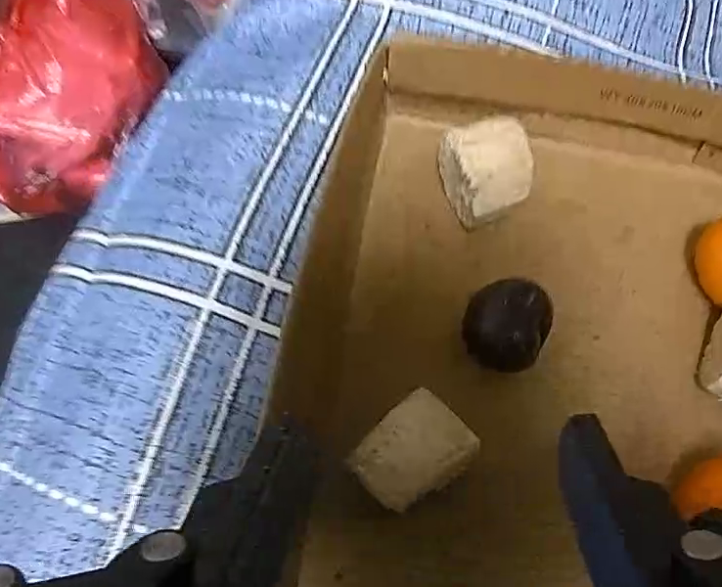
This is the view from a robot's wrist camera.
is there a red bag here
Yes

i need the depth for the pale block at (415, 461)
140 mm

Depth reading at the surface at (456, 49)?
194 mm

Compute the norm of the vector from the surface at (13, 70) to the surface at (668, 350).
546 mm

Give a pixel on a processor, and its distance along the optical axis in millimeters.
No processor visible

